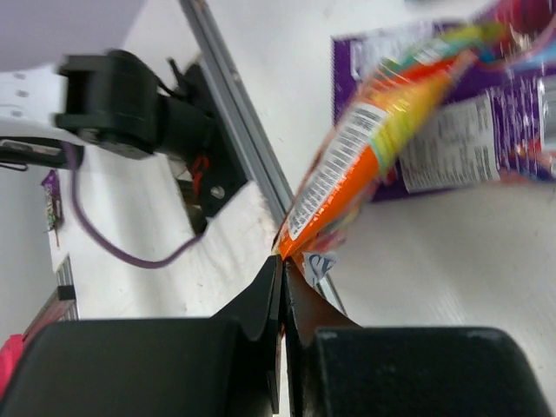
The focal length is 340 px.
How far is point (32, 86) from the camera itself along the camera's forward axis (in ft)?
0.952

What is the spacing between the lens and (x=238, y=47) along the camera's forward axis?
1.303ft

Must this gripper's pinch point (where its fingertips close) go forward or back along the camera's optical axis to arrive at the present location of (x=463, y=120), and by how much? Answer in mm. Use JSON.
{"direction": "forward", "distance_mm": 51}

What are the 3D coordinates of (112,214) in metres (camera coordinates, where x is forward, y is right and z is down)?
(0.572, -0.290, 0.000)

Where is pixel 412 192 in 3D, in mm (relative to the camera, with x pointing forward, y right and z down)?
(238, 89, -15)

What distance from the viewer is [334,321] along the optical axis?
0.034 m

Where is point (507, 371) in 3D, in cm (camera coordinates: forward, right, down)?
(3.1, 2.0, 1.4)

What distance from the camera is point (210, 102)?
1.335 feet

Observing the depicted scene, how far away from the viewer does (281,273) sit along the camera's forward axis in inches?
4.66

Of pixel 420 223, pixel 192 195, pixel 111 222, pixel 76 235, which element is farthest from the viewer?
pixel 76 235

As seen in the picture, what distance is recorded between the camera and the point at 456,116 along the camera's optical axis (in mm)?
203

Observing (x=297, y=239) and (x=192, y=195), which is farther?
(x=192, y=195)

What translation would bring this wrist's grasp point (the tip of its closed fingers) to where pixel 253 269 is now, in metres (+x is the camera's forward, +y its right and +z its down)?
(0.192, -0.030, 0.038)

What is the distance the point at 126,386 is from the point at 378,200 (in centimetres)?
25.0

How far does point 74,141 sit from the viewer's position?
0.324m

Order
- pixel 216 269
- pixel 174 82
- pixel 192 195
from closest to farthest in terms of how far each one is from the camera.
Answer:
pixel 216 269 < pixel 192 195 < pixel 174 82

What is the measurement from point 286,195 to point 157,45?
1.143ft

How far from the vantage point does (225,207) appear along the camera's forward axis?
1.225 ft

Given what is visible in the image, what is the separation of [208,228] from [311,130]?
0.165 metres

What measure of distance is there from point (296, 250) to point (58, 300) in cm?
67.2

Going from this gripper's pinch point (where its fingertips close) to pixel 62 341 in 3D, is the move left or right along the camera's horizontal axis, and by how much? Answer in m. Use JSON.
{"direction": "left", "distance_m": 0.020}

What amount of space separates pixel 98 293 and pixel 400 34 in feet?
1.949

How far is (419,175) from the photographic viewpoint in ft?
0.746

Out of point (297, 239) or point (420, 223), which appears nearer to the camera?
point (297, 239)

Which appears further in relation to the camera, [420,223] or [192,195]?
[192,195]

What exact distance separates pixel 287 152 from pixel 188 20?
0.272 m

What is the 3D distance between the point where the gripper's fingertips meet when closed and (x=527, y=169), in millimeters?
141
